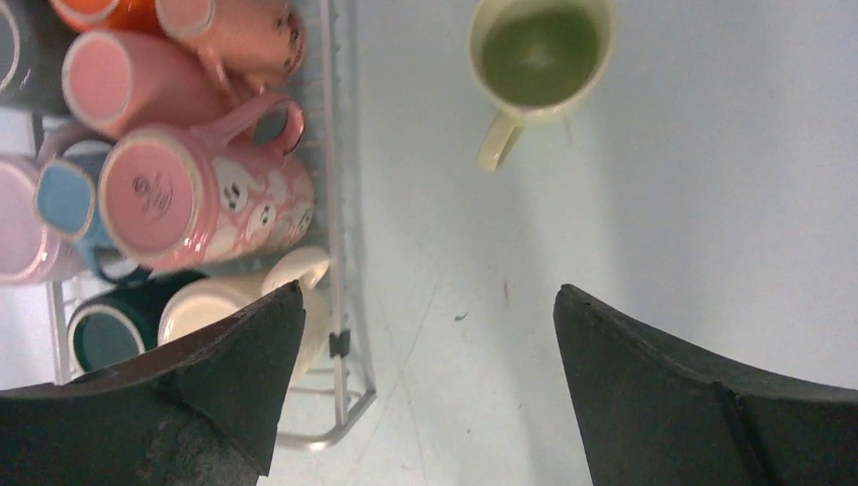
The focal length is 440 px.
[request] Suppose the pale green cup leans over sideways onto the pink mug located at column 206, row 194. Which side of the pale green cup should be propped, right or left, camera's view?
[reply] Left.
[request] If someone at the camera is told to take the rightmost of the two, which do they pick, the pale green cup or the blue mug located at column 67, row 189?
[reply] The pale green cup.
[request] Which of the blue mug located at column 67, row 189 or the pink mug located at column 206, row 194 does not have the other one to its right, from the camera's view?
[reply] The pink mug.
[request] If a scanner read this picture from top to bottom, which of the pink mug located at column 206, row 194 or the pale green cup would get scanned first?
[reply] The pale green cup.
